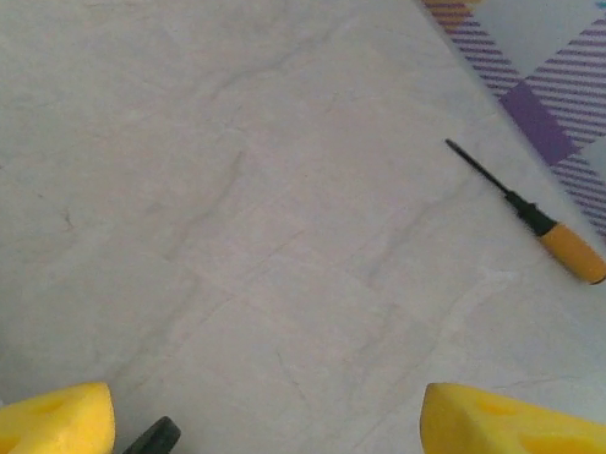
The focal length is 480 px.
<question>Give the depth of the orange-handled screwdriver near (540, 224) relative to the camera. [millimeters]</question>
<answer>398mm</answer>
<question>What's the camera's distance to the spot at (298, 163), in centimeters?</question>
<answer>35.2cm</answer>
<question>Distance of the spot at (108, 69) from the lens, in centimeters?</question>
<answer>32.5cm</answer>
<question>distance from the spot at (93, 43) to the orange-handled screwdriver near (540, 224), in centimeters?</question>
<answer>36.7cm</answer>
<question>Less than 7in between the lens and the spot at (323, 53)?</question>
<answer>No</answer>
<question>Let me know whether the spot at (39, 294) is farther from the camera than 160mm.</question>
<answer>Yes</answer>
